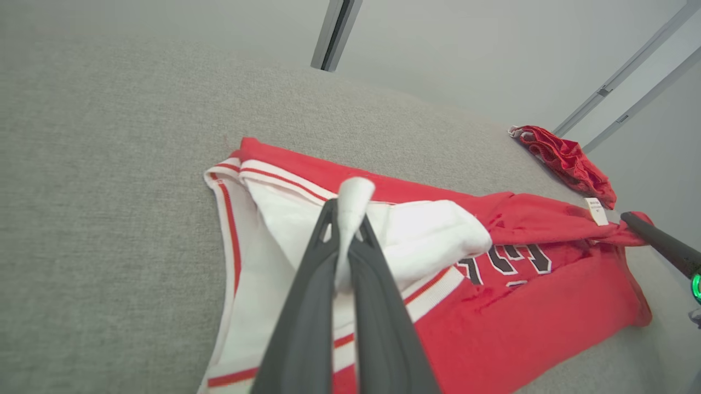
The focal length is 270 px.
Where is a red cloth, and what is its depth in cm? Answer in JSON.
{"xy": [561, 152], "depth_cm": 43.2}
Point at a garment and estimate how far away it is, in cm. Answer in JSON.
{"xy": [529, 301], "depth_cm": 19.7}
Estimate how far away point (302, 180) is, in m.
0.17
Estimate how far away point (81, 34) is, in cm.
24.5
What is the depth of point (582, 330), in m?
0.20
